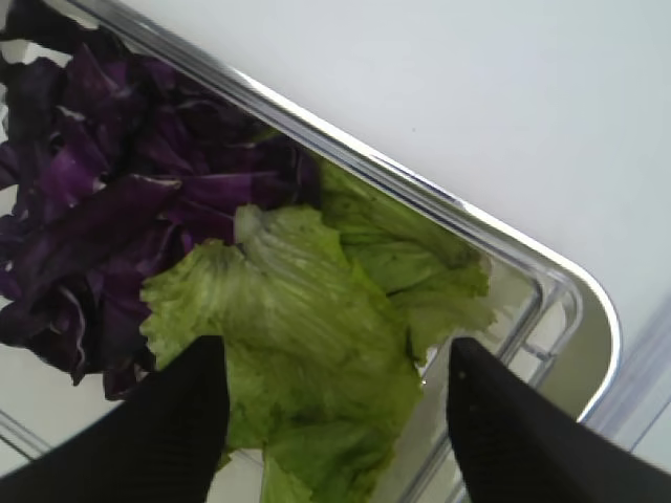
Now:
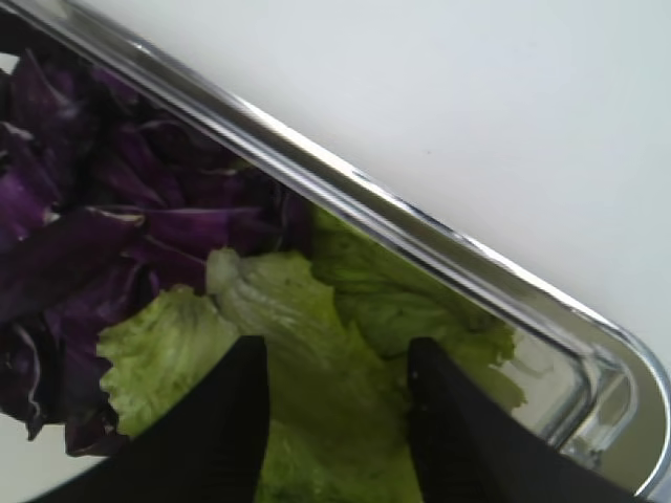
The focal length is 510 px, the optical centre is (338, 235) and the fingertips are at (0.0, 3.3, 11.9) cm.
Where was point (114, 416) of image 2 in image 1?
[151, 359]
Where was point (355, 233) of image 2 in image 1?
[355, 192]
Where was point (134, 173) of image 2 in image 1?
[170, 147]
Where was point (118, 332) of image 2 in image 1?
[159, 281]
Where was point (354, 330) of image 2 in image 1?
[357, 264]
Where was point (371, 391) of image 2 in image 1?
[372, 312]
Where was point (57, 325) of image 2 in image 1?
[99, 283]
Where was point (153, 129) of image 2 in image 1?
[188, 109]
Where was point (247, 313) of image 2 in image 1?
[269, 258]
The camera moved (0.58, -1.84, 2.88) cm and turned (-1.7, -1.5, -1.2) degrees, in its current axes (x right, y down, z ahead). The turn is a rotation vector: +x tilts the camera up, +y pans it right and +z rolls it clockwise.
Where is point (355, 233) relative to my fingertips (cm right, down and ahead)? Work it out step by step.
Match in image 1: (355, 192)
Lens distortion: small
With the camera's turn undone = (355, 192) rotated by (1.7, 1.5, 1.2) degrees = (370, 177)
Shift in y = 177 - 233 = -56 px
Pixels from centre = 177 - 235 = -58 px
Depth = (focal length * move down - pixels from centre * move ahead) / shift = (510 * (-1.84) - (-58) * 2.88) / (-56) = (-938.4 - (-167.04)) / (-56) = -771.36 / (-56) = 13.8 cm
Right of the camera = (x - centre x) * depth / focal length = (355 - 338) * 13.8 / 510 = 0.5 cm
Down from the camera = (y - centre y) * depth / focal length = (233 - 235) * 13.8 / 510 = -0.1 cm
Offset = (right, down, depth) - fingertips = (0.5, -0.1, 13.8) - (0.0, 3.3, 11.9) = (0.5, -3.4, 1.9) cm
Between the fingers? no
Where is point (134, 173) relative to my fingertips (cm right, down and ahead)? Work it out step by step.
Match in image 1: (170, 147)
Lens distortion: small
With the camera's turn undone = (170, 147) rotated by (1.7, 1.5, 1.2) degrees = (186, 129)
Shift in x = 186 - 134 = 52 px
Pixels from centre = 186 - 338 = -152 px
Depth = (focal length * move right - pixels from centre * move ahead) / shift = (510 * 0.58 - (-152) * 2.88) / 52 = (295.8 - (-437.76)) / 52 = 733.56 / 52 = 14.1 cm
Right of the camera = (x - centre x) * depth / focal length = (134 - 338) * 14.1 / 510 = -5.6 cm
Down from the camera = (y - centre y) * depth / focal length = (173 - 235) * 14.1 / 510 = -1.7 cm
Offset = (right, down, depth) - fingertips = (-5.6, -1.7, 14.1) - (0.0, 3.3, 11.9) = (-5.6, -5.0, 2.2) cm
Between the fingers? no
